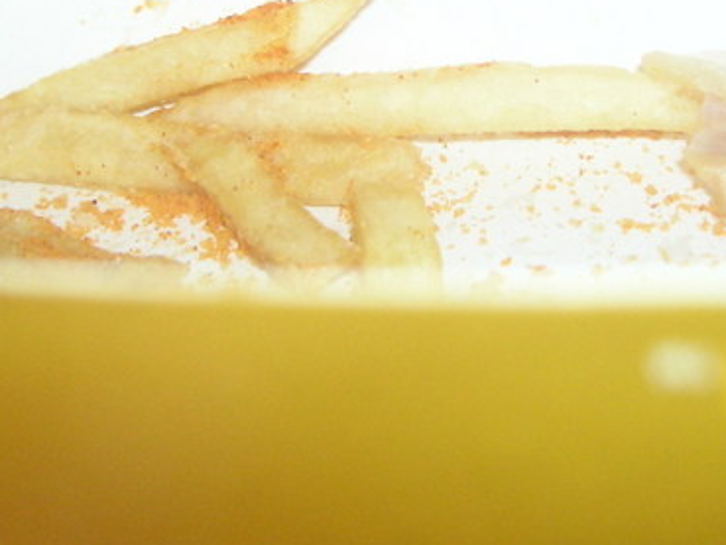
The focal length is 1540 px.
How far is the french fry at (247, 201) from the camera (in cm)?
14.2
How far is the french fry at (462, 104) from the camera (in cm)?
17.2
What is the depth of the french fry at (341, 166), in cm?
15.4
